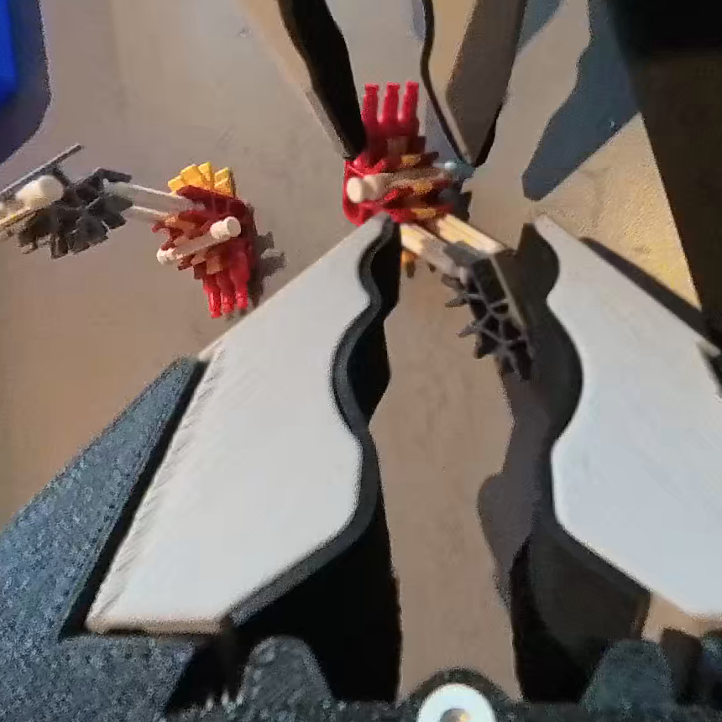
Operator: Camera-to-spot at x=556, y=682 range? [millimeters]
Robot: 162
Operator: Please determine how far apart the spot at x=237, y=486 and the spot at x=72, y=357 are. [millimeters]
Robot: 234
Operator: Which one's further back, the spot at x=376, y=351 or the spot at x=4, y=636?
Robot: spot at x=376, y=351
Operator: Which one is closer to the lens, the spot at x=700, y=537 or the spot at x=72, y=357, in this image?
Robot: spot at x=700, y=537
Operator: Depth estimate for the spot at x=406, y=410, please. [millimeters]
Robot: 190
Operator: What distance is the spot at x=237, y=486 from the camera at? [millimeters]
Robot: 80
